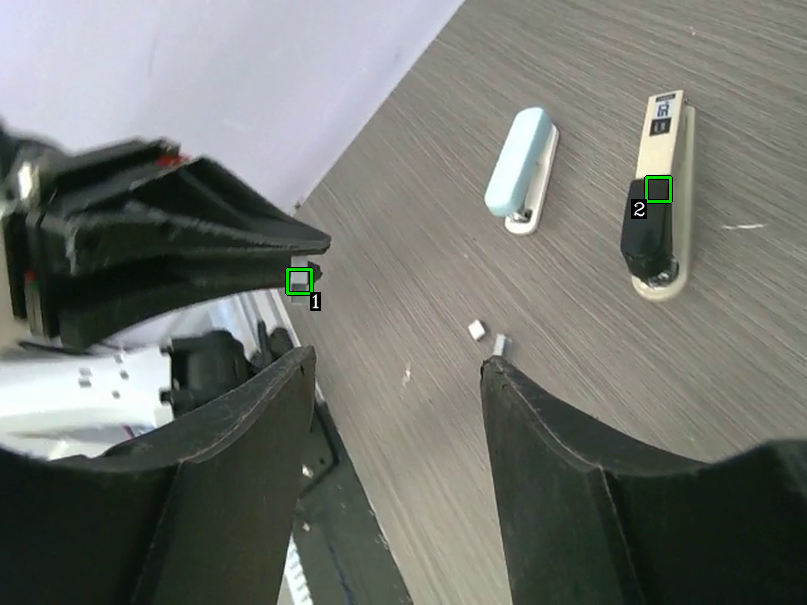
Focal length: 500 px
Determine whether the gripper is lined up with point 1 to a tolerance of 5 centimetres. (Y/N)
N

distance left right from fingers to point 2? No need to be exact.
right by 17 centimetres

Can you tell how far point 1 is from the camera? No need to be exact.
25 centimetres

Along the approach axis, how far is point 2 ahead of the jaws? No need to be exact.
18 centimetres

